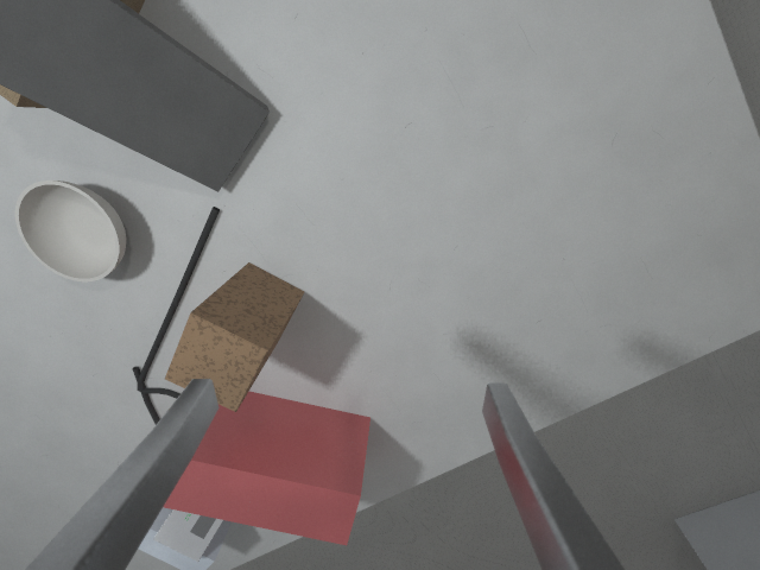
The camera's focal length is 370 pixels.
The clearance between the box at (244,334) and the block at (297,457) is 2.7 inches.
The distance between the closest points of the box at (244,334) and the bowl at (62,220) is 3.6 inches.
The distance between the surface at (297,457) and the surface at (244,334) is 5.7 inches.
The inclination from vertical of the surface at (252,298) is 0°.
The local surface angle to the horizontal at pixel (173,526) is 52°.
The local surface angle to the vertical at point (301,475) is 0°.
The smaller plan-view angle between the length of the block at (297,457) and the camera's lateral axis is 12°.
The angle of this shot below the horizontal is 66°.
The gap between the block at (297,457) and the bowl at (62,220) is 5.6 inches.
